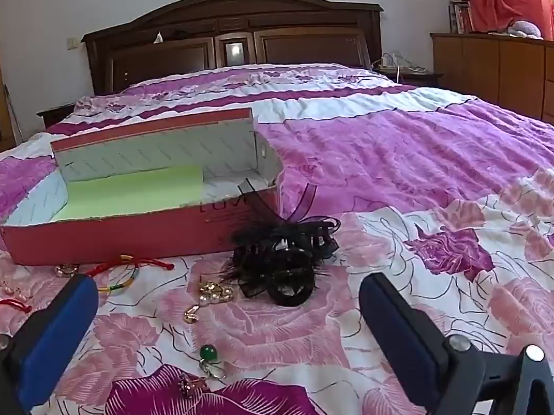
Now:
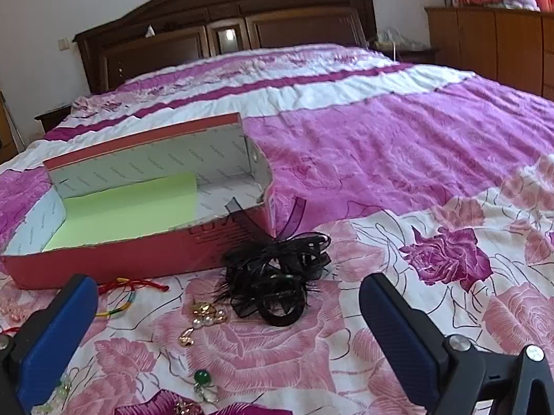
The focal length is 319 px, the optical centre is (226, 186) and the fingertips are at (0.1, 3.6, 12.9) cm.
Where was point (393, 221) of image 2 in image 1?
[398, 217]
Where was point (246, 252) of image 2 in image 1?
[256, 232]
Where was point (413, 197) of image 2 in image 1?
[415, 199]
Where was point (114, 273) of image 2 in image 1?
[119, 249]
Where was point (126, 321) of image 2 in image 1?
[128, 297]
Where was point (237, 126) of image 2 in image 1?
[248, 121]
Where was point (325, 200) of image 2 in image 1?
[331, 195]
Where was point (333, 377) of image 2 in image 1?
[346, 353]
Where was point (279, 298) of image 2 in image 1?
[289, 276]
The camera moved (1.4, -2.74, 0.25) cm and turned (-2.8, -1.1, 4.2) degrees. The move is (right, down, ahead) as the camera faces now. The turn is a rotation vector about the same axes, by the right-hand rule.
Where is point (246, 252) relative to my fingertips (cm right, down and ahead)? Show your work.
In image 1: (256, 232)
Lens distortion: small
Without the rotation = (256, 232) rotated by (2.8, 1.1, -4.2) degrees = (265, 214)
Disparity in y = 214 − 252 = -38 px
Pixels from centre = 214 − 186 = 28 px
Depth = (focal length × move down − pixels from centre × move ahead) / disparity = (319 × (-2.74) − 28 × 0.25) / (-38) = (-874.06 − 7) / (-38) = -881.06 / (-38) = 23.2 cm
Right of the camera = (x − centre x) × depth / focal length = (246 − 226) × 23.2 / 319 = 1.5 cm
Down from the camera = (y − centre y) × depth / focal length = (252 − 186) × 23.2 / 319 = 4.8 cm
From the fingertips = (right, down, depth) − fingertips = (1.5, 4.8, 23.2) − (0.1, 3.6, 12.9) = (1.4, 1.2, 10.3) cm
If I closed now, would that point be between the fingertips? no
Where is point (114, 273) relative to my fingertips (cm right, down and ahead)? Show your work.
In image 1: (119, 249)
Lens distortion: small
Without the rotation = (119, 249) rotated by (2.8, 1.1, -4.2) degrees = (131, 240)
Disparity in y = 240 − 273 = -33 px
Pixels from centre = 240 − 186 = 54 px
Depth = (focal length × move down − pixels from centre × move ahead) / disparity = (319 × (-2.74) − 54 × 0.25) / (-33) = (-874.06 − 13.5) / (-33) = -887.56 / (-33) = 26.9 cm
Right of the camera ≈ -10.2 cm
Down from the camera ≈ 7.9 cm
From the fingertips = (right, down, depth) − fingertips = (-10.2, 7.9, 26.9) − (0.1, 3.6, 12.9) = (-10.3, 4.3, 14.0) cm
If I closed now, would that point be between the fingertips? no
